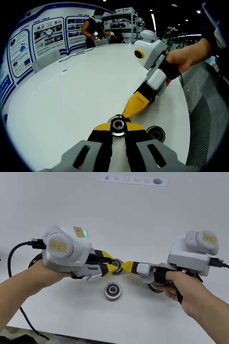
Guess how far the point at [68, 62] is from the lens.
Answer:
approximately 503 millimeters
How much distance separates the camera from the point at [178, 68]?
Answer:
approximately 127 millimeters
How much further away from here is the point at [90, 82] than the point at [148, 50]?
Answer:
approximately 125 millimeters
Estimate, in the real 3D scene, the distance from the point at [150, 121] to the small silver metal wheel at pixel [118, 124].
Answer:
approximately 71 millimeters
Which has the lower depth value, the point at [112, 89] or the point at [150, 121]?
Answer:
the point at [150, 121]
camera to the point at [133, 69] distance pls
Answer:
approximately 335 millimeters
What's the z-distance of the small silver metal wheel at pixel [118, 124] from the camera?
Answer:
approximately 124 millimeters
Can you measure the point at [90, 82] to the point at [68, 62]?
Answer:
approximately 435 millimeters
